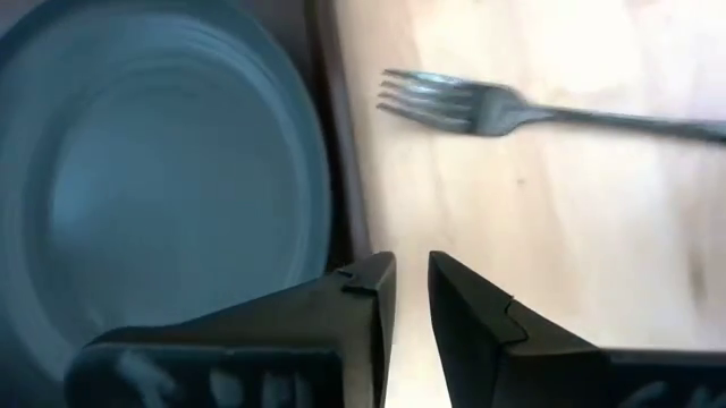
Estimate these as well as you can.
the thin metal fork L-R distance from jaws:
right: 3.5 centimeters
end effector advance needed to reach the thin metal fork:
9.1 centimeters
up/down move to align with the thin metal fork (tool frame):
up: 4.1 centimeters
